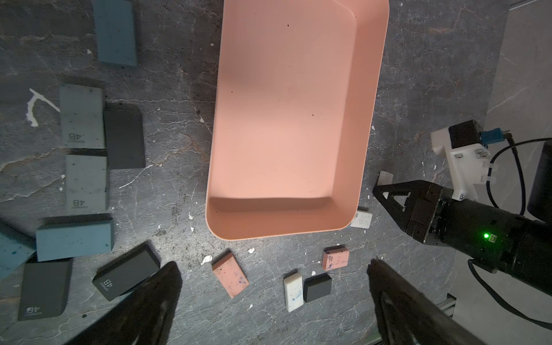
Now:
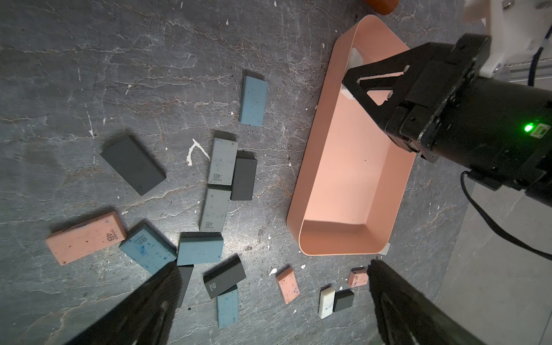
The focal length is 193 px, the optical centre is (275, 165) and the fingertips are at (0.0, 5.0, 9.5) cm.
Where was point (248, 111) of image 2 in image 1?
[107, 44]
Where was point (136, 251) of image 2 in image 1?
out of view
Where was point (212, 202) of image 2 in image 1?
[77, 173]
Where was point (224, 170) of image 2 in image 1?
[85, 129]
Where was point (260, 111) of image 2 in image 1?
[127, 43]
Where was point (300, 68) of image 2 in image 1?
out of view
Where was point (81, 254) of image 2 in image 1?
out of view
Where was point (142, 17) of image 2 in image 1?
out of view
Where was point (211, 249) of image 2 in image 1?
[91, 236]
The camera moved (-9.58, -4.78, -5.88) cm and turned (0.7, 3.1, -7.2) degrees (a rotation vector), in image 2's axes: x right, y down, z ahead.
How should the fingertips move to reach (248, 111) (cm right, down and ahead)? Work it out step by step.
In image 1: (107, 44)
Lens distortion: small
Corrected for the turn = (107, 44) rotated by (-0.7, -3.1, 7.2) degrees = (107, 20)
Parallax in x = 107 - 248 = -141 px
Pixels from centre = 107 - 275 = -168 px
Depth = (focal length · move right - pixels from centre · move ahead) / parallax = (193 · (-9.58) - (-168) · (-5.88)) / (-141) = (-1848.94 - 987.84) / (-141) = -2836.78 / (-141) = 20.1 cm
Right of the camera ≈ -2.7 cm
Down from the camera ≈ -5.2 cm
Offset = (right, down, depth) - fingertips = (-2.7, -5.2, 20.1) - (0.0, 5.0, 9.5) = (-2.7, -10.2, 10.6) cm
Between the fingers? no
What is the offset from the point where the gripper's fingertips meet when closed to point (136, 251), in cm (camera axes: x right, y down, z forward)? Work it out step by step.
In image 1: out of view, so can't triangulate
Depth ≈ 17.5 cm
Right of the camera ≈ -12.5 cm
Down from the camera ≈ 7.3 cm
Offset = (right, down, depth) - fingertips = (-12.5, 7.3, 17.5) - (0.0, 5.0, 9.5) = (-12.5, 2.3, 8.0) cm
Between the fingers? no
